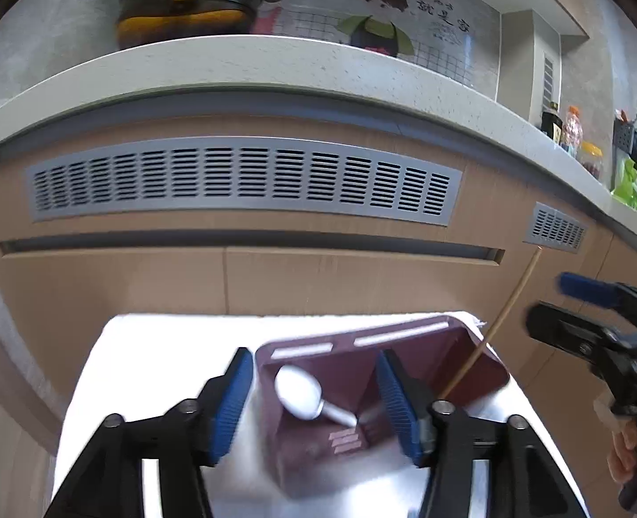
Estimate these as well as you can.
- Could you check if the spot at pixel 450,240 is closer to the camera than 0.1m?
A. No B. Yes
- A
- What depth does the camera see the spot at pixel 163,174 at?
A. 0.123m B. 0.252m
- B
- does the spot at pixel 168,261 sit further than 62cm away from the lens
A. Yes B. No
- B
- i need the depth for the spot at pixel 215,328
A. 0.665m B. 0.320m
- B
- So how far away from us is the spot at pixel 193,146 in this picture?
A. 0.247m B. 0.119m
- A
